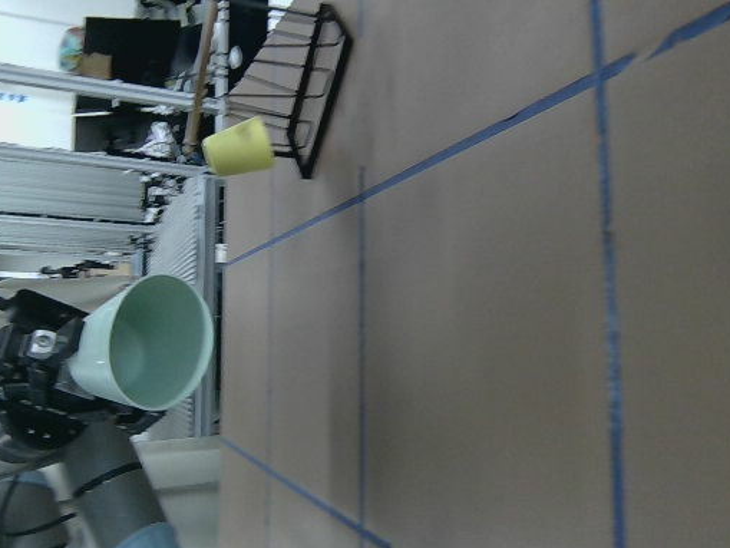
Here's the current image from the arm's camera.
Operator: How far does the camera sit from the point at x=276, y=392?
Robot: ~43.9 in
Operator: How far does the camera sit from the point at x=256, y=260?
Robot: ~50.2 in
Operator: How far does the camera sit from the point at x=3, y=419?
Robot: ~22.9 in
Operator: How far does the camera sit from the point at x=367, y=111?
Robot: ~32.1 in
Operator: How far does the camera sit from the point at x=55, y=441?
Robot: ~23.8 in
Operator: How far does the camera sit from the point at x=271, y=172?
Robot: ~47.1 in
